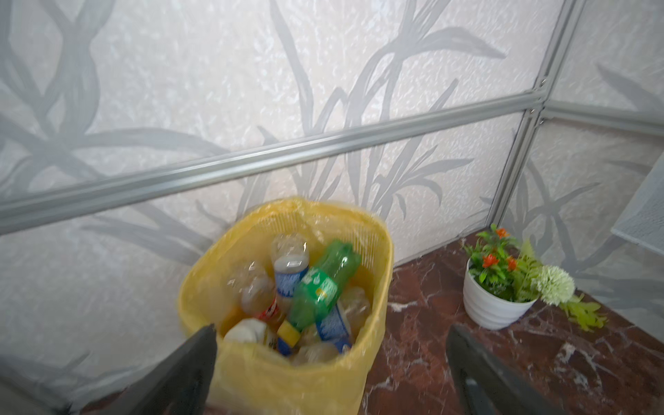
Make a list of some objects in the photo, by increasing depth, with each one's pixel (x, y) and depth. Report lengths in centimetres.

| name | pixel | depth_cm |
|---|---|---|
| yellow trash bin | [251, 378] | 20.4 |
| green plastic bottle | [320, 289] | 33.8 |
| clear plastic bottle | [350, 312] | 35.6 |
| clear plastic bottle | [252, 287] | 37.3 |
| clear plastic bottle | [290, 258] | 37.9 |
| artificial flower plant | [508, 271] | 45.9 |
| white flower pot | [489, 311] | 47.5 |

